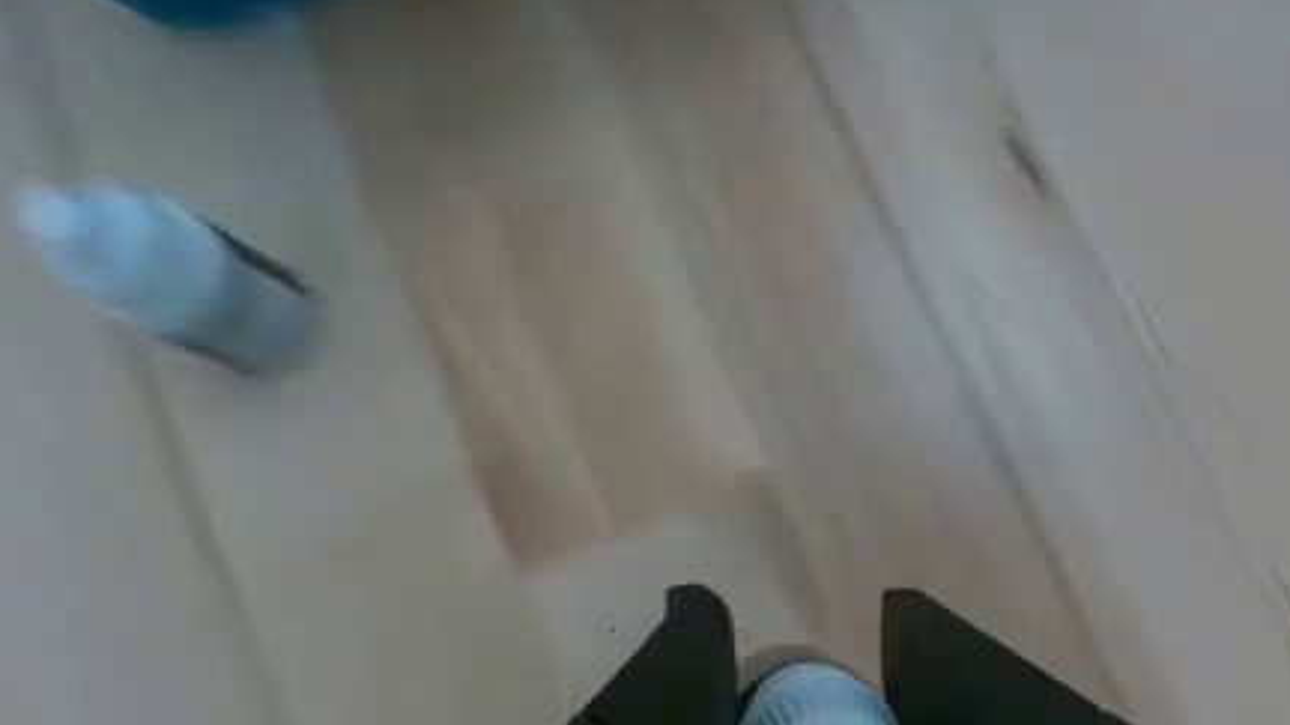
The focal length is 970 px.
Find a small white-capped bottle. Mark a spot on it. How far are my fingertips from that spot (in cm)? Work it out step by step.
Where the fingertips would meet: at (807, 624), depth: about 10.9 cm
Small white-capped bottle: at (162, 270), depth: about 12.4 cm
Forward = object depth - fingertip depth = 12.4 - 10.9 = 1.5 cm
Right of the fingertips: about -8.2 cm
Down from the fingertips: about -4.3 cm
Distance = sqrt(forward^2 + right^2 + down^2) = sqrt(1.5^2 + (-8.2)^2 + (-4.3)^2) = 9.4 cm
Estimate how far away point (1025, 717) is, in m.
0.073
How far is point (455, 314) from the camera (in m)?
0.160
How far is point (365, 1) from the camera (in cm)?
16.7
